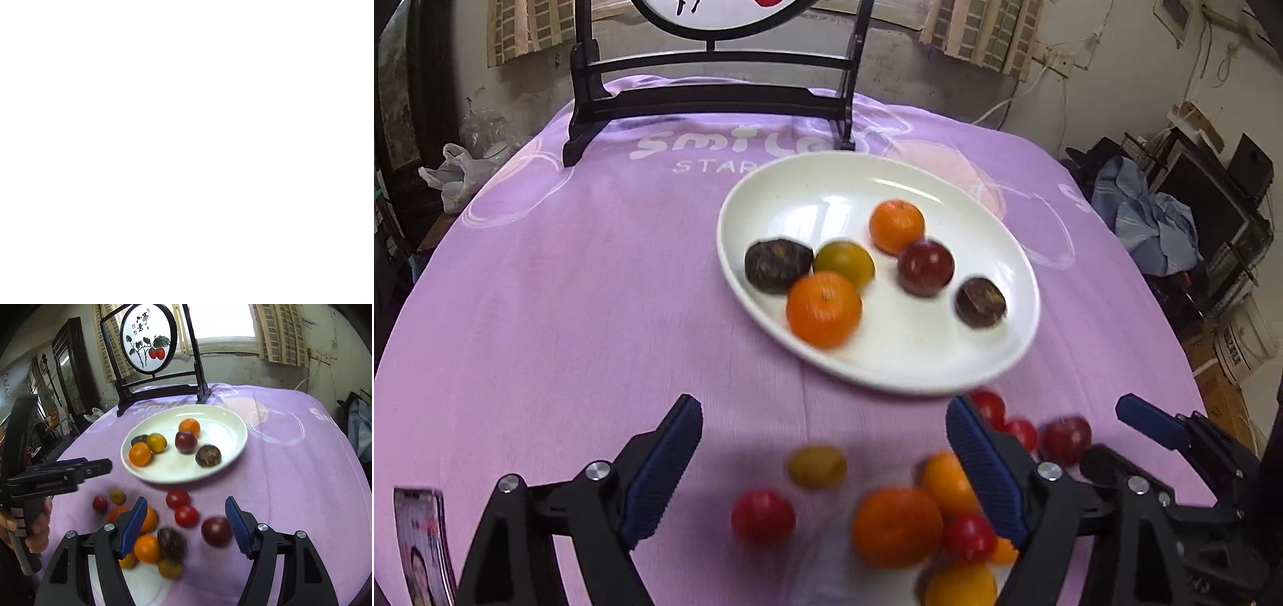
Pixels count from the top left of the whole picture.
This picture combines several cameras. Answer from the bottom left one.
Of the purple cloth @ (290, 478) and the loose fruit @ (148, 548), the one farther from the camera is the purple cloth.
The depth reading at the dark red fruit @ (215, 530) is 13.6 cm.
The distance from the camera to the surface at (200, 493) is 21.0 cm.
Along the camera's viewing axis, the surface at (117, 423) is 45.2 cm out.
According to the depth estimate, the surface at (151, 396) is 50.4 cm from the camera.
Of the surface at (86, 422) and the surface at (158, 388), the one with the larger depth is the surface at (86, 422).
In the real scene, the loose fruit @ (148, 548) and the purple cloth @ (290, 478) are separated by 22.6 cm, point to point.
